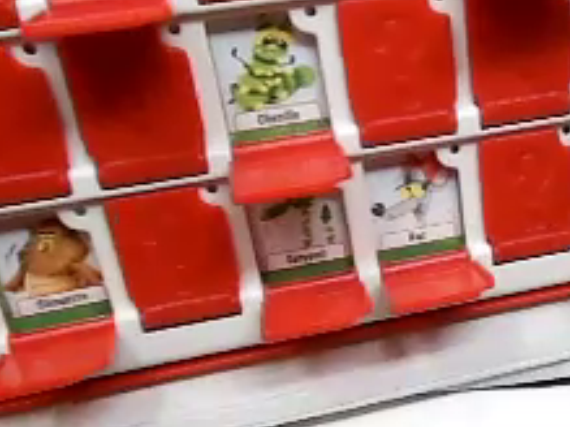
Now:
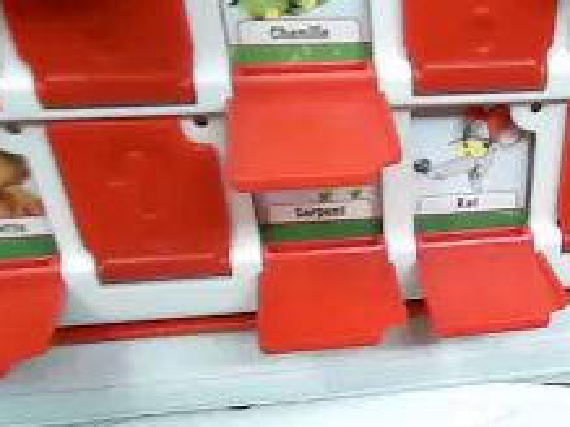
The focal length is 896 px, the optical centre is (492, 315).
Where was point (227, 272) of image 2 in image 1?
[238, 309]
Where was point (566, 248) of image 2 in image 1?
[496, 259]
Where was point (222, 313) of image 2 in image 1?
[236, 348]
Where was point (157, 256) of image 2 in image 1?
[185, 300]
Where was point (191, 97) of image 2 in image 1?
[204, 168]
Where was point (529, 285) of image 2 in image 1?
[471, 287]
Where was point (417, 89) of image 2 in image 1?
[364, 142]
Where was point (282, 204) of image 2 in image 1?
[277, 253]
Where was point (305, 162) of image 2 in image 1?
[294, 185]
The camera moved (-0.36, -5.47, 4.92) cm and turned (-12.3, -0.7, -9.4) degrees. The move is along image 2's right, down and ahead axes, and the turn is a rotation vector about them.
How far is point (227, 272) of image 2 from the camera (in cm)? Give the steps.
In image 1: (238, 309)
Lens distortion: small
Corrected for the turn = (238, 309) rotated by (12.3, 0.7, 9.4) degrees = (263, 72)
Parallax in y = 72 - 272 = -200 px
Pixels from centre = 72 - 315 = -243 px
Depth = (focal length * move down - pixels from centre * move ahead) / parallax = (896 * (-5.47) - (-243) * 4.92) / (-200) = (-4901.12 - (-1195.56)) / (-200) = -3705.56 / (-200) = 18.5 cm
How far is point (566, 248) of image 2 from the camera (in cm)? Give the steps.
In image 1: (496, 259)
Lens distortion: small
Corrected for the turn = (496, 259) rotated by (12.3, 0.7, 9.4) degrees = (533, 63)
Parallax in y = 63 - 248 = -185 px
Pixels from centre = 63 - 315 = -252 px
Depth = (focal length * move down - pixels from centre * move ahead) / parallax = (896 * (-5.47) - (-252) * 4.92) / (-185) = (-4901.12 - (-1239.84)) / (-185) = -3661.28 / (-185) = 19.8 cm
